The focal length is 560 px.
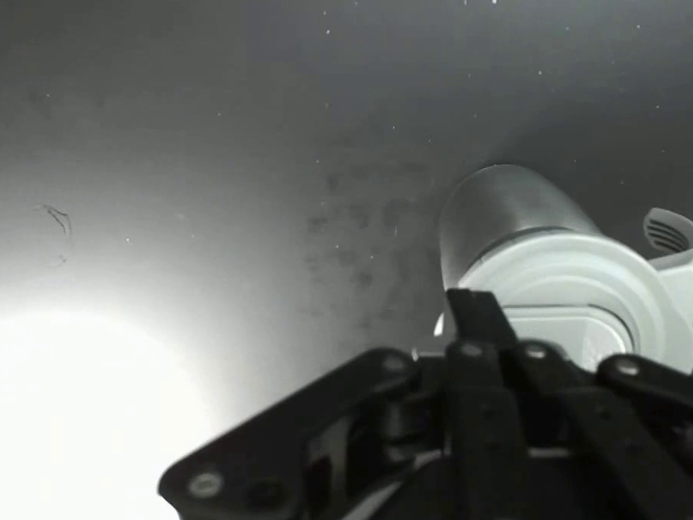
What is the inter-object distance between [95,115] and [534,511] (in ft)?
1.582

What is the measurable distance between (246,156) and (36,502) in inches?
17.06

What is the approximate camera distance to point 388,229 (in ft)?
1.483

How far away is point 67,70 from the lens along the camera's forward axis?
46.3 centimetres

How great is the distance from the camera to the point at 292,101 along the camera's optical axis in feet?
1.436

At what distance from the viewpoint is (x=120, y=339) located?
0.522 metres

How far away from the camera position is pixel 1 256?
520mm

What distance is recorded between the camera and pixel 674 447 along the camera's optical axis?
0.356 ft

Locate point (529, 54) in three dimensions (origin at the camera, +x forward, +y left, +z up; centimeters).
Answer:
(39.9, -13.2, 14.8)

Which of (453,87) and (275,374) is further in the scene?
(275,374)

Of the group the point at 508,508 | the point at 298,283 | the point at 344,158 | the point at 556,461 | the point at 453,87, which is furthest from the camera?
the point at 298,283

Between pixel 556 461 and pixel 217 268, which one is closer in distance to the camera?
pixel 556 461

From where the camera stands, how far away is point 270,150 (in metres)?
0.451

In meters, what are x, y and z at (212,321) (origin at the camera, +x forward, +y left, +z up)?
(0.502, 0.118, -0.055)

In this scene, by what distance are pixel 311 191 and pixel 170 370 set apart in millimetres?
217

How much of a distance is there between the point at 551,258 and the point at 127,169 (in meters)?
0.388

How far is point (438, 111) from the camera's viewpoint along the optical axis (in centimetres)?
42.1

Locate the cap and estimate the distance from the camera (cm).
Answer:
[566,268], 19.2 cm
